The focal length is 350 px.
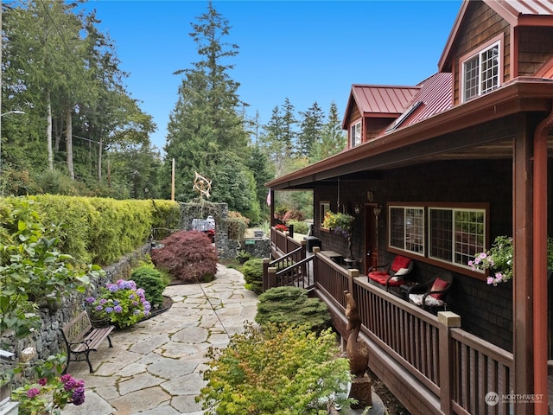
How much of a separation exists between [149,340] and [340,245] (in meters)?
5.76

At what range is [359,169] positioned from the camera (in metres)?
4.53

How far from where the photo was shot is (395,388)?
3.47 metres

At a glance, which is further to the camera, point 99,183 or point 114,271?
point 99,183

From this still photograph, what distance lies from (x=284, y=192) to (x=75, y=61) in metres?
16.5

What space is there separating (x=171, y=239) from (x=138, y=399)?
317 inches

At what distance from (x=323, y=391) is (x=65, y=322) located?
4475 millimetres

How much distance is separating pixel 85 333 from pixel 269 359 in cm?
392

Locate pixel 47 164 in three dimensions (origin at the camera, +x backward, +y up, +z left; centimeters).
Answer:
(-2069, 255, 1361)

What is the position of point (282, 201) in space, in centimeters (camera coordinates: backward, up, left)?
(-2716, 51, -44)

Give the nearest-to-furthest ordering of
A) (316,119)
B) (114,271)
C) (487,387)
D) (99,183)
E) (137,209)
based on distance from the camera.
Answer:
(487,387) → (114,271) → (137,209) → (99,183) → (316,119)

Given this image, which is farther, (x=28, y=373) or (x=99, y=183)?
(x=99, y=183)

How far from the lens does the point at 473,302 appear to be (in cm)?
461

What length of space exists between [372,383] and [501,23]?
5.04 metres

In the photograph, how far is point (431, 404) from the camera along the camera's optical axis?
2.86 meters

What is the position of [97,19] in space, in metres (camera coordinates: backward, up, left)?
(-26.64, 14.41, 13.75)

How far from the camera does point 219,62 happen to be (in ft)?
97.8

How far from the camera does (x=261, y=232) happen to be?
18656 millimetres

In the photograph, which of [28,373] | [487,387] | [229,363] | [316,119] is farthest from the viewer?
[316,119]

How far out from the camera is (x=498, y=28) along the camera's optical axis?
15.6 ft

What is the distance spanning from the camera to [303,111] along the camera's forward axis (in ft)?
133

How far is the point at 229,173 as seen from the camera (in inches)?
1009
